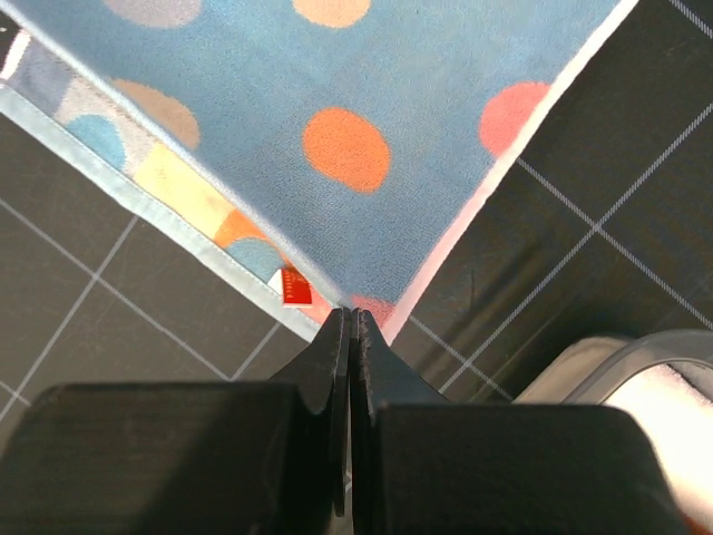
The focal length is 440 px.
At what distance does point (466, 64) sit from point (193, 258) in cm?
18.9

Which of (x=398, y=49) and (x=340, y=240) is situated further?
(x=398, y=49)

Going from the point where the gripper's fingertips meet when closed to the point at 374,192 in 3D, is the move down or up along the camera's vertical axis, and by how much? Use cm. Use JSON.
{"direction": "up", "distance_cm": 5.1}

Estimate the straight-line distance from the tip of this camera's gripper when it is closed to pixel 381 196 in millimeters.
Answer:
66

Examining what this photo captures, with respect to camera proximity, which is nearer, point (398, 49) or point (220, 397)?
point (220, 397)

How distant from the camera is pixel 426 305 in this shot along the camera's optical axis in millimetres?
261

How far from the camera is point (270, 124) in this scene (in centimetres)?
19.3

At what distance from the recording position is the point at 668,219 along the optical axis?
9.50 inches

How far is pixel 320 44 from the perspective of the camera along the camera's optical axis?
0.666 feet

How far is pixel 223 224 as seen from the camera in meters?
0.26

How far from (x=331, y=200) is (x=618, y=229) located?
6.62 inches

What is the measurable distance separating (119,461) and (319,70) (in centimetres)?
20.0

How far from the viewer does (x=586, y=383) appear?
17.6 centimetres

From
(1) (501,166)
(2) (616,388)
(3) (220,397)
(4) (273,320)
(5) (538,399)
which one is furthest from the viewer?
(4) (273,320)

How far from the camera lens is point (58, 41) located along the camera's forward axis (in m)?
0.19

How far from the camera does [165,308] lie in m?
0.28

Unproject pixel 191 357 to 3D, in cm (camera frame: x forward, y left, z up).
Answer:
(28.1, 10.8, -5.8)

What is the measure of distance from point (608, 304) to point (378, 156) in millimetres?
165

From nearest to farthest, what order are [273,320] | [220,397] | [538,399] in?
[220,397], [538,399], [273,320]

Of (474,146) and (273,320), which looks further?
(273,320)

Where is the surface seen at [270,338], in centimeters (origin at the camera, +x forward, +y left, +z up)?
(27.4, 5.5, -4.5)

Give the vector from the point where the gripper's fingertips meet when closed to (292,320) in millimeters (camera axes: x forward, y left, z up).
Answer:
(118, 37, -15)

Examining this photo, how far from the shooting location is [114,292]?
277 mm

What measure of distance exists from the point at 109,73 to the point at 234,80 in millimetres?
54

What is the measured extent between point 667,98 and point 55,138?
347mm

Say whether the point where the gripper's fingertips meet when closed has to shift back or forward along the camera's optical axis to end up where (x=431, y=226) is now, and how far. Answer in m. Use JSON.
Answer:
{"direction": "forward", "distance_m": 0.040}

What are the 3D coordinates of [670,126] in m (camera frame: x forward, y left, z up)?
(0.233, -0.168, 0.076)
